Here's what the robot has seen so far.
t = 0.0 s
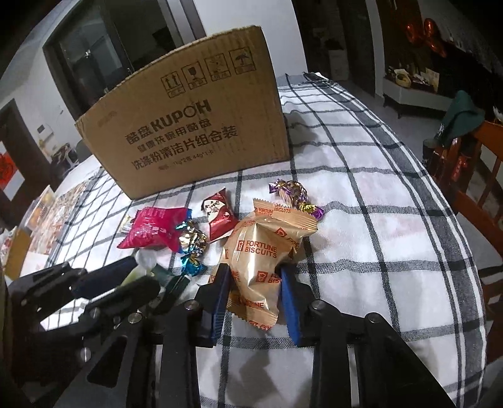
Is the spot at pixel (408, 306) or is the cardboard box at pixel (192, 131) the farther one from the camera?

the cardboard box at pixel (192, 131)

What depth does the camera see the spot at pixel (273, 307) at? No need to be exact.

10 cm

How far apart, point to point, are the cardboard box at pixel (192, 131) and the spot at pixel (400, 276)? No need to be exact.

22 cm

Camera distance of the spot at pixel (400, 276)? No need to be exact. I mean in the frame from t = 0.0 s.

11 cm

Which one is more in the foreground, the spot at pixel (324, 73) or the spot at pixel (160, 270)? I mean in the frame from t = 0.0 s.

the spot at pixel (160, 270)

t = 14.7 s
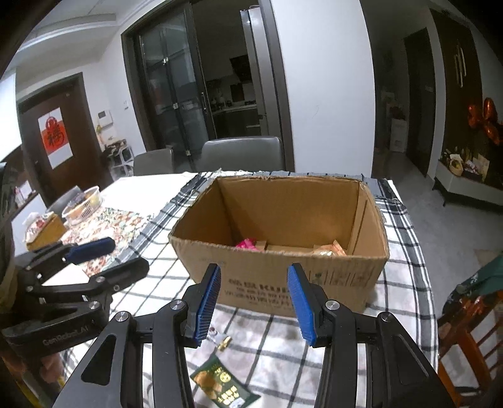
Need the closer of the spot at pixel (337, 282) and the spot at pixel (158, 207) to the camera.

the spot at pixel (337, 282)

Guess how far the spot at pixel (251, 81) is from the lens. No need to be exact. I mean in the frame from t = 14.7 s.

300 cm

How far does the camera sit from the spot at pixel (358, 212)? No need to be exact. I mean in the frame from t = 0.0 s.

15 cm

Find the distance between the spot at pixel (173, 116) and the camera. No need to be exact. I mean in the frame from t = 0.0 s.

16 cm

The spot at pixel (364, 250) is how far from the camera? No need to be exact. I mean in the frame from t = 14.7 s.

22 cm

